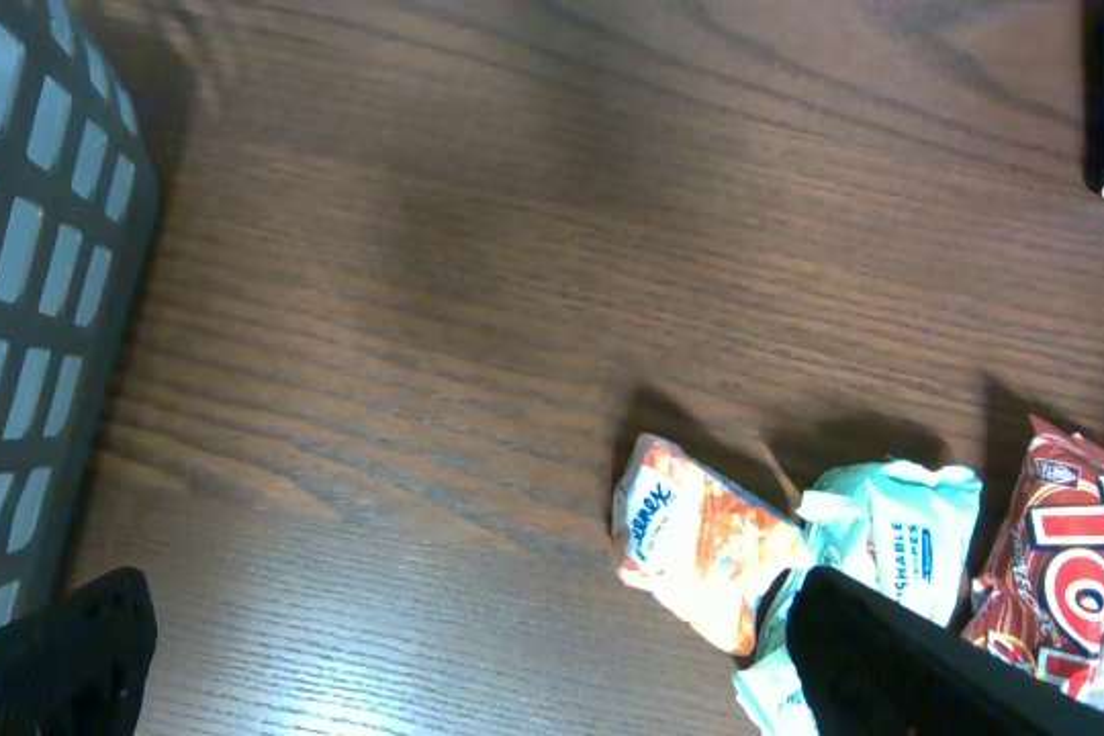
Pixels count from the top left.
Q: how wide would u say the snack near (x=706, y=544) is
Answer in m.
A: 0.057m
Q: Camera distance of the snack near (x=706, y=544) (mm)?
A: 219mm
